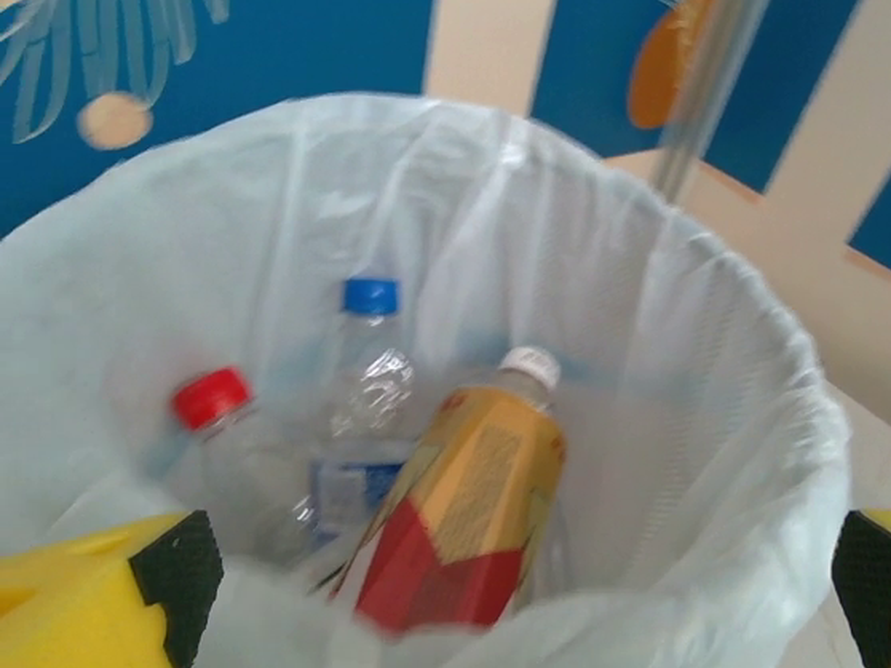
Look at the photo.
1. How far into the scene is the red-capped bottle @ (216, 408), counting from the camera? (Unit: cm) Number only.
27.5
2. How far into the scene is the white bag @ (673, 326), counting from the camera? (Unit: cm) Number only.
28.5
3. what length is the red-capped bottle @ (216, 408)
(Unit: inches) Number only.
3.6
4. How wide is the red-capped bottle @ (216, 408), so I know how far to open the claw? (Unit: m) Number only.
0.050
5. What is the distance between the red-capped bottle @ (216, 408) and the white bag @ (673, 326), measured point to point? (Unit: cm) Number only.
20.7
